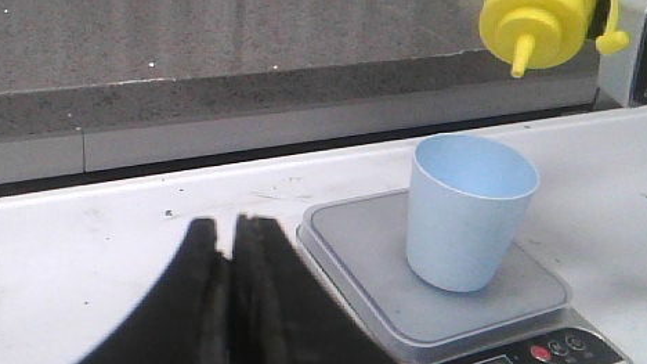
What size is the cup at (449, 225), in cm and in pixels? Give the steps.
True size ≈ 10.1 cm
Edges: (424, 279), (489, 140)
Size in the image = √((489 − 424)² + (279 − 140)²) = 153 px
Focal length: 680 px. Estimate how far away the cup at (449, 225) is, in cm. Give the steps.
Depth = focal length × true size / size in the image = 680 × 10.1 / 153 = 44.9 cm
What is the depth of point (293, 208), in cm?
57.9
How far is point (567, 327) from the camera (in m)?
0.443
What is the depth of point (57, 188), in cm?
59.5
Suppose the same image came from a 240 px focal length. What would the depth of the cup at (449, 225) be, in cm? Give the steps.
Depth = focal length × true size / size in the image = 240 × 10.1 / 153 = 15.8 cm
